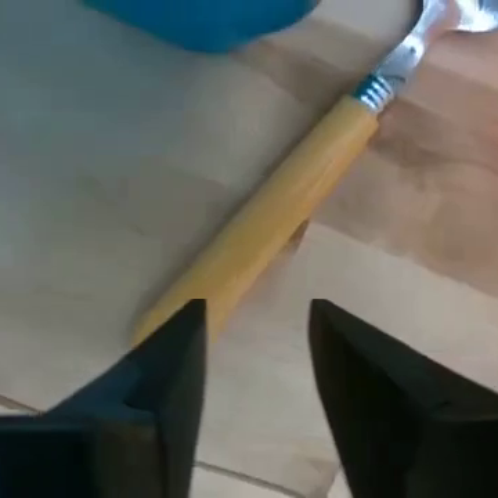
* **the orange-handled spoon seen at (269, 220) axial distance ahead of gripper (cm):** 3
